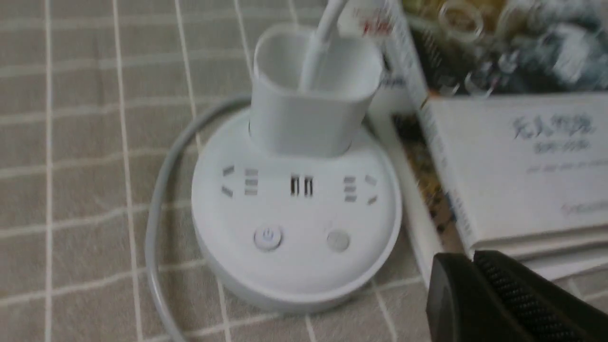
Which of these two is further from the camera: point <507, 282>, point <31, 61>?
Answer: Comparing point <507, 282> with point <31, 61>, the object at greater depth is point <31, 61>.
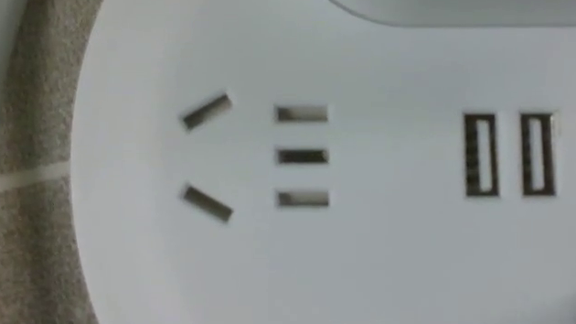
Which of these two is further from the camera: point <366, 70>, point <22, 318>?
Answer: Comparing point <366, 70> with point <22, 318>, the object at greater depth is point <22, 318>.
